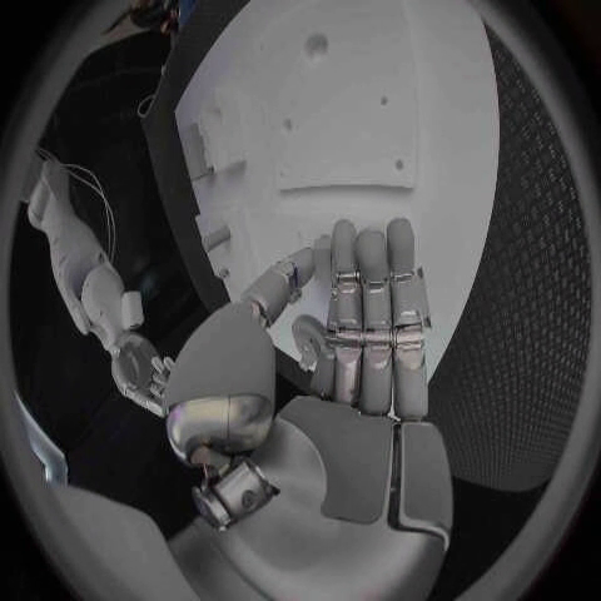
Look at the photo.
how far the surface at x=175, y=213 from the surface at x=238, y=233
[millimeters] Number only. 336
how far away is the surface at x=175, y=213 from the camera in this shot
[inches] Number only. 14.1
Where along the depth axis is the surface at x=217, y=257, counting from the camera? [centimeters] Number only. 25.9
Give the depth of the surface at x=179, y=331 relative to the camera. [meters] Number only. 1.118
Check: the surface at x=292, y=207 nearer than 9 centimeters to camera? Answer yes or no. No
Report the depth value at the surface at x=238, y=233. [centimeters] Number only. 19.3
